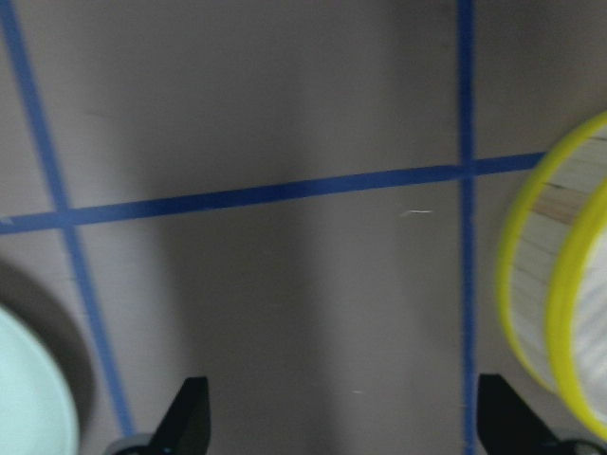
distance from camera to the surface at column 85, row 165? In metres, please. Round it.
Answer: 0.24 m
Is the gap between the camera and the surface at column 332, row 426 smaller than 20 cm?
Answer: nope
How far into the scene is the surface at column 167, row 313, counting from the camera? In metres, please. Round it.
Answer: 0.27 m
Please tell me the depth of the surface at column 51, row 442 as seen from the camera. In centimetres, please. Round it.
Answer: 28 cm
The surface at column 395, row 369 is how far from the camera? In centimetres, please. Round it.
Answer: 31 cm
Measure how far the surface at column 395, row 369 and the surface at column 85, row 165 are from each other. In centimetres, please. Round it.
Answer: 24 cm
